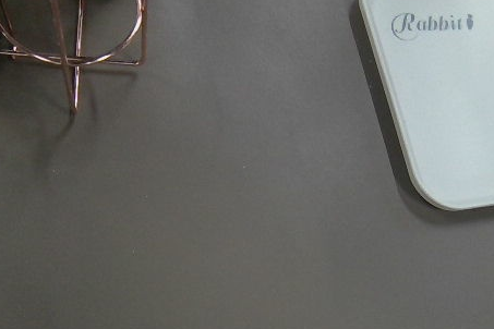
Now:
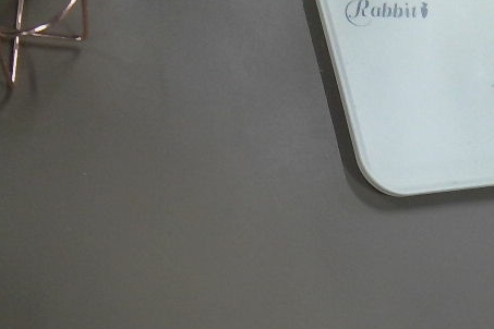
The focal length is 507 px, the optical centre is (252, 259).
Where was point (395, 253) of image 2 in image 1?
[450, 267]
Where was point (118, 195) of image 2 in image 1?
[177, 216]
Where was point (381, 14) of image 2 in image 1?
[427, 28]
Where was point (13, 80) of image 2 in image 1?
[76, 106]
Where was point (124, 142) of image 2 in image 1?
[182, 163]
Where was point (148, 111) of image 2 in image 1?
[204, 132]
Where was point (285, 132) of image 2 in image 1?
[337, 149]
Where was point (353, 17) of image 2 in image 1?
[400, 32]
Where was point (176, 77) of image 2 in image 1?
[229, 98]
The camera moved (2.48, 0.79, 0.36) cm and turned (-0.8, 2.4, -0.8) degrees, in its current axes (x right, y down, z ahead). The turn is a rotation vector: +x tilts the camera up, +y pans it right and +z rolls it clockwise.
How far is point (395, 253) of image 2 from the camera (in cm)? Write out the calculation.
In image 1: (450, 267)
Lens distortion: small
With the camera's turn undone = (450, 267) rotated by (0.8, -2.4, 0.8) degrees = (426, 262)
Parallax in x = 426 - 395 = 31 px
Pixels from centre = 426 - 252 = 174 px
Depth = (focal length * move right - pixels from centre * move ahead) / parallax = (507 * 2.48 - 174 * 0.36) / 31 = (1257.36 - 62.64) / 31 = 1194.72 / 31 = 38.5 cm
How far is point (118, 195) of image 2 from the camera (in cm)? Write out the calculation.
In image 1: (177, 216)
Lens distortion: small
With the camera's turn undone = (177, 216) rotated by (0.8, -2.4, 0.8) degrees = (156, 207)
Parallax in x = 156 - 118 = 38 px
Pixels from centre = 156 - 252 = -96 px
Depth = (focal length * move right - pixels from centre * move ahead) / parallax = (507 * 2.48 - (-96) * 0.36) / 38 = (1257.36 - (-34.56)) / 38 = 1291.92 / 38 = 34.0 cm
